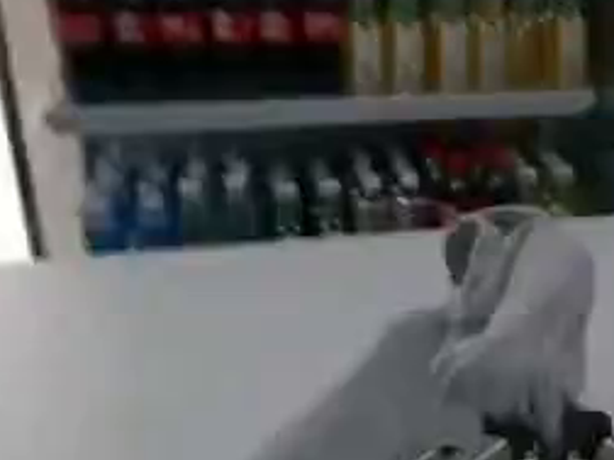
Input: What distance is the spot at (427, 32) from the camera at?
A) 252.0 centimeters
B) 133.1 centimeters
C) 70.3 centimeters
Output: B)
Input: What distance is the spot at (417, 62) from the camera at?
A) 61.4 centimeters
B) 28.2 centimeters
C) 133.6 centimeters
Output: C)
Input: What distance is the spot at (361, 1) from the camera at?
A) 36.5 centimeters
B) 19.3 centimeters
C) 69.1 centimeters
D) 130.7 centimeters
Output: D)
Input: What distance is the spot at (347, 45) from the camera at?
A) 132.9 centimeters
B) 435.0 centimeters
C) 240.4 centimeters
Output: A)
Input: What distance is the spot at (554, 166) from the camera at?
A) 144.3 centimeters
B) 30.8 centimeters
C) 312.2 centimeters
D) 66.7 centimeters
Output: A)
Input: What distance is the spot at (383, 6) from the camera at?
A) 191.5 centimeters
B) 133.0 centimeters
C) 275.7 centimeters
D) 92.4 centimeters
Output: B)
